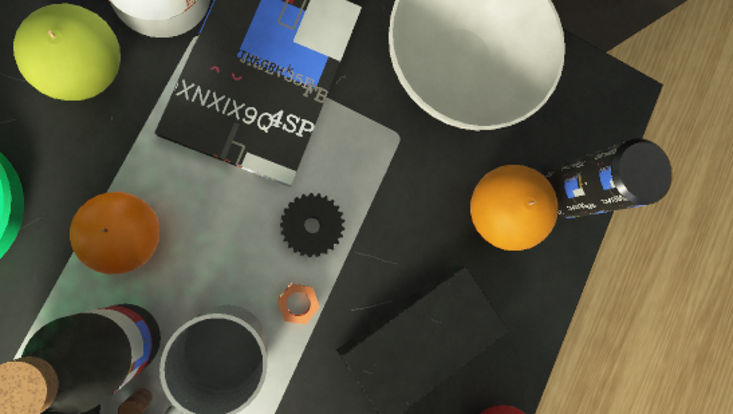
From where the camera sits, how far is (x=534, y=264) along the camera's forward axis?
593 mm

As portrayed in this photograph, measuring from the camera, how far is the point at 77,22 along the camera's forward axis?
48.4 cm

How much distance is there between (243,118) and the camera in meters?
0.550

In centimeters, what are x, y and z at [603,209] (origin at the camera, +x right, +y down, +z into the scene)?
(20.3, 0.2, 52.2)

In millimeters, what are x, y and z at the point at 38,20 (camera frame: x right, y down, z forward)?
(-251, -143, 479)

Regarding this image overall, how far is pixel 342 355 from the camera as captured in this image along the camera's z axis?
0.516m

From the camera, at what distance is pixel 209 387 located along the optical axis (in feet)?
1.720

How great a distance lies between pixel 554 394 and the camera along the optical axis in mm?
1535

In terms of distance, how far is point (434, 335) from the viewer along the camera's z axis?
1.736ft

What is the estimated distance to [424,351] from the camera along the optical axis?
1.727 feet

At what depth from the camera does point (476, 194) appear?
54.8 centimetres

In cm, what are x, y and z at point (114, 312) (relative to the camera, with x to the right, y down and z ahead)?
(-17.9, 7.5, 45.0)
